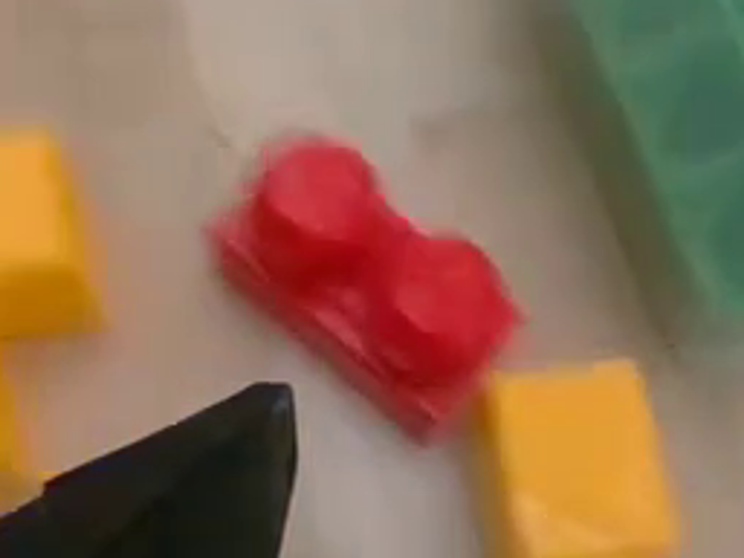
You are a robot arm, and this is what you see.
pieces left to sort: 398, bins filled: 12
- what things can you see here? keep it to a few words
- red block, yellow blocks, green object, black gripper finger
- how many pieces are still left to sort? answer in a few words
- 398 pieces
- Give me the range from the camera to the yellow block located at [568, 490]. A rough figure will do.
- 6 inches.
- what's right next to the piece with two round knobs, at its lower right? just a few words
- a yellow block
- Determine whether the red block located at [369, 287] is wider than 0.6 inches. True or false?
- True.
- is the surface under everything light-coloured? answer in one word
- yes
